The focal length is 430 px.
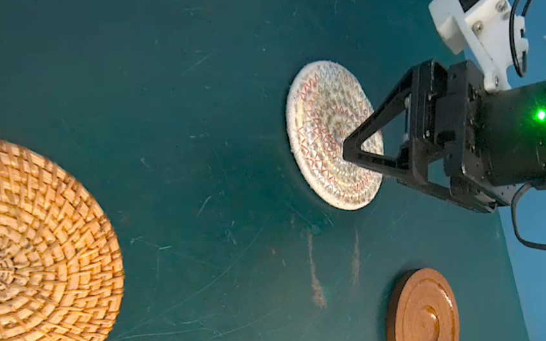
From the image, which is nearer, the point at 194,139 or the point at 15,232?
the point at 15,232

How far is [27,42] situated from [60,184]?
0.062m

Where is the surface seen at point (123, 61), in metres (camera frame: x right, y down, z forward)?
(-0.076, -0.048, 0.268)

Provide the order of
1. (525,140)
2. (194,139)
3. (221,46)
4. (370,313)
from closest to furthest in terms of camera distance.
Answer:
(525,140) < (194,139) < (221,46) < (370,313)

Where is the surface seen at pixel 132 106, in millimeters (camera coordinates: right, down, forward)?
(-73, -27, 264)

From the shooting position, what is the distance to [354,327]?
327mm

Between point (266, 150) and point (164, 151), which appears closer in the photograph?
point (164, 151)

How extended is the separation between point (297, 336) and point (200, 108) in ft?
0.494

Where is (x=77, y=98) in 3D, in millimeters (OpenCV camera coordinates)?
(-93, -28, 249)

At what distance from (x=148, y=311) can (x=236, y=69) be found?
15.5 cm

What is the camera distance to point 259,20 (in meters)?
0.335

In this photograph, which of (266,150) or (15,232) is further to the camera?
(266,150)

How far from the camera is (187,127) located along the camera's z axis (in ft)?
0.919

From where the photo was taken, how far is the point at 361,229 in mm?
354

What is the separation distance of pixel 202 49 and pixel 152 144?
68mm

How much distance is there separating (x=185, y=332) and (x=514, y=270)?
0.495 metres

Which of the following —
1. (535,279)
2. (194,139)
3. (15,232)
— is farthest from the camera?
(535,279)

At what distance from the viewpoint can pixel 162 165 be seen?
265mm

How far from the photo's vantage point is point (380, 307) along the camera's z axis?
35.1 cm

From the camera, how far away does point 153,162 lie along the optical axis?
263mm

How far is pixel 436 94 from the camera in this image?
265mm

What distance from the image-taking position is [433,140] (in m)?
0.258
